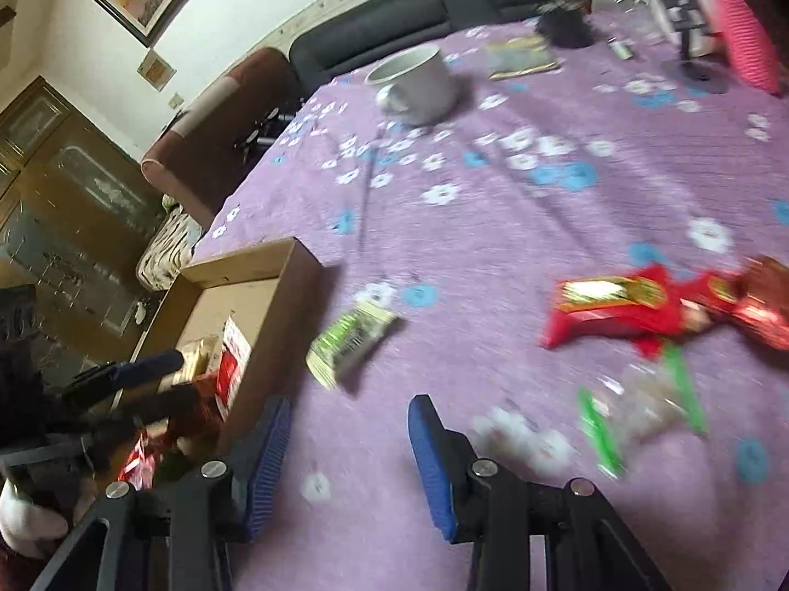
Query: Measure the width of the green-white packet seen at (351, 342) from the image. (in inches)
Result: 1.0 inches
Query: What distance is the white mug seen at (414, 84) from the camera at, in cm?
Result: 25.1 centimetres
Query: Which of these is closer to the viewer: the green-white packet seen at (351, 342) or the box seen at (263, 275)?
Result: the green-white packet
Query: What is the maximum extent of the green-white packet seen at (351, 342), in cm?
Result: 5.6 centimetres
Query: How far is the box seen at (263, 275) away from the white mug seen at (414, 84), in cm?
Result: 22.6 centimetres
